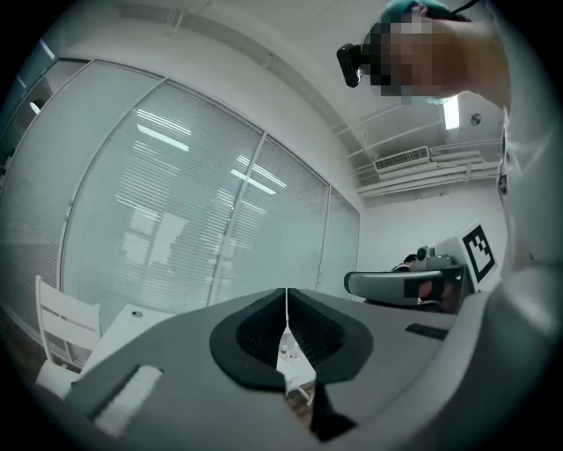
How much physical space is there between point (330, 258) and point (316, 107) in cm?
236.0

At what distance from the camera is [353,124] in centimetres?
166.9

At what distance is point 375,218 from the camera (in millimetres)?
2278

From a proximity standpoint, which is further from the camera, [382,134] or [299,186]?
[382,134]

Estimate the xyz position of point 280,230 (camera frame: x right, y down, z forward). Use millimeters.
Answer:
(-22, 46, 1189)

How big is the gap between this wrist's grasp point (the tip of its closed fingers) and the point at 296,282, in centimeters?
125.5

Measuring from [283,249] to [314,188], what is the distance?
0.847 meters

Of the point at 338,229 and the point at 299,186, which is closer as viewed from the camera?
the point at 299,186

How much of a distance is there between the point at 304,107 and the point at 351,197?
66.09 inches

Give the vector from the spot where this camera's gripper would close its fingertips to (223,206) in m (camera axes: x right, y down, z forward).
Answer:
(-0.431, -0.189, 0.796)

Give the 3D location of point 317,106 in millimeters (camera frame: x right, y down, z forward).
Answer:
(560, -1937, 1692)

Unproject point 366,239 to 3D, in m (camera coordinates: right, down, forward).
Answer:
(1.564, 0.259, 2.236)

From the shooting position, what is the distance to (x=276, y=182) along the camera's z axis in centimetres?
121.1

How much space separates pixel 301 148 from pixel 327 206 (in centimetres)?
80.3

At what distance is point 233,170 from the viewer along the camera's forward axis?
0.961m

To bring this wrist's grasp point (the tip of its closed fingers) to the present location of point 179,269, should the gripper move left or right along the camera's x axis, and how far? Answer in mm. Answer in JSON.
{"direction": "left", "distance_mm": 659}

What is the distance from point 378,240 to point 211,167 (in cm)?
265.5

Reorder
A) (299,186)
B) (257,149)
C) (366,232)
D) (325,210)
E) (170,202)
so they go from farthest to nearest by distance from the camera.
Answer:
(366,232), (325,210), (299,186), (257,149), (170,202)

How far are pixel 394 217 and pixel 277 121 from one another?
8.138ft

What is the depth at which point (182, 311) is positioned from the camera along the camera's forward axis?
661 millimetres

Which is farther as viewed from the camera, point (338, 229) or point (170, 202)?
point (338, 229)

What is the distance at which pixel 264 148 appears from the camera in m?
1.152

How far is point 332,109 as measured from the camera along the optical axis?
1.663m

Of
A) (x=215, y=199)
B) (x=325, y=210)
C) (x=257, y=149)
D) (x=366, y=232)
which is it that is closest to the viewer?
(x=215, y=199)

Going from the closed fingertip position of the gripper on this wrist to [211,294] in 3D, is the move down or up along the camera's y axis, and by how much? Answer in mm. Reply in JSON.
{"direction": "down", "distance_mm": 414}

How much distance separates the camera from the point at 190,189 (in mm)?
766

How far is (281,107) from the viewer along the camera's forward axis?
1321 millimetres
